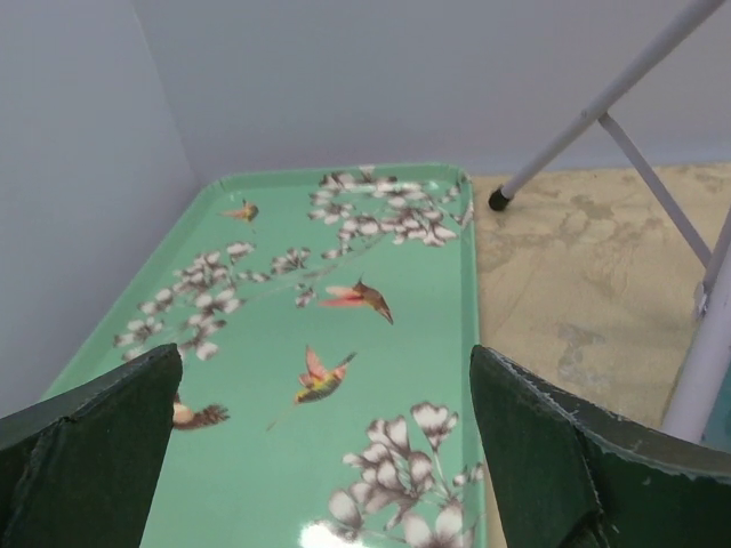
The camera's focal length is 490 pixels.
From where the picture was taken, pixel [327, 121] is about fifty-seven centimetres away.
Between pixel [186, 243] and pixel [197, 169], the object deeper in the scene is pixel [197, 169].
A string stretched from pixel [197, 169] to pixel [223, 225] would measure fourteen centimetres.
Measured from the camera, pixel [508, 416] is eleven centimetres away.
The depth of pixel [61, 521] is eight centimetres.
The depth of pixel [223, 225] is fifty-three centimetres.
The actual distance between pixel [508, 416] and pixel [186, 243] is close to forty-six centimetres.
